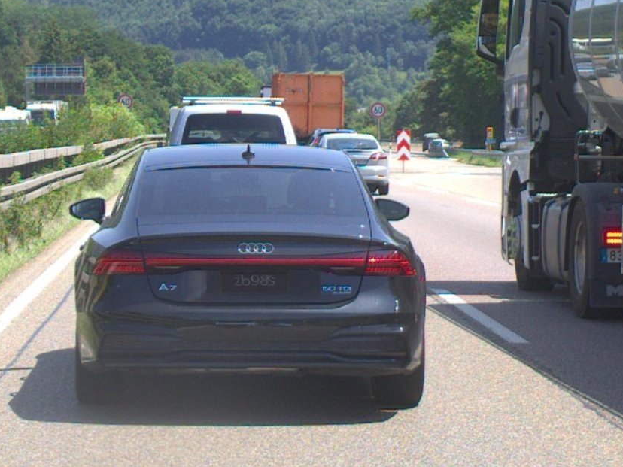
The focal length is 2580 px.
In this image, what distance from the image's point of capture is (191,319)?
12.7 meters

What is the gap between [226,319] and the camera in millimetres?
12719

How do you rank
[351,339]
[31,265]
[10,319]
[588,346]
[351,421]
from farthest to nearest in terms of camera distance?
[31,265]
[10,319]
[588,346]
[351,421]
[351,339]

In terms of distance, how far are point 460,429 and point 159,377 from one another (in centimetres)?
166

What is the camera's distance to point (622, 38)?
817 inches

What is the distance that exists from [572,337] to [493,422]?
231 inches

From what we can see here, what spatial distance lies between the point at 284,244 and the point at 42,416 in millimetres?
1821

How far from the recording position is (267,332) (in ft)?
40.4

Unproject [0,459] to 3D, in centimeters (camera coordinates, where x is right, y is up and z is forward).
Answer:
(-142, -103, 1177)

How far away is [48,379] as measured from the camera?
15535 mm

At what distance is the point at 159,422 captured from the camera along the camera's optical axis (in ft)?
43.3

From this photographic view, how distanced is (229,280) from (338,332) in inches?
23.4

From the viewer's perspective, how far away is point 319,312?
1274 centimetres

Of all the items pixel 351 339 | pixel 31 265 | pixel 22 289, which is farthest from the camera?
pixel 31 265

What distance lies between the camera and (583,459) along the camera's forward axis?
11991mm

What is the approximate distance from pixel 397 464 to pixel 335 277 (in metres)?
1.18

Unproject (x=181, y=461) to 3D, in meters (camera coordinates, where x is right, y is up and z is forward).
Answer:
(-0.59, -1.03, 11.71)

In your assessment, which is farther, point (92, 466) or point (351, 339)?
point (351, 339)

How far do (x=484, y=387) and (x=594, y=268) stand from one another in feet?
19.3

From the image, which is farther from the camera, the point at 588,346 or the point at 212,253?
the point at 588,346

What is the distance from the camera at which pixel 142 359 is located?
1259cm

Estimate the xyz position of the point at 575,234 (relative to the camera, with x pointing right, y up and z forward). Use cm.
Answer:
(205, 0, 2012)
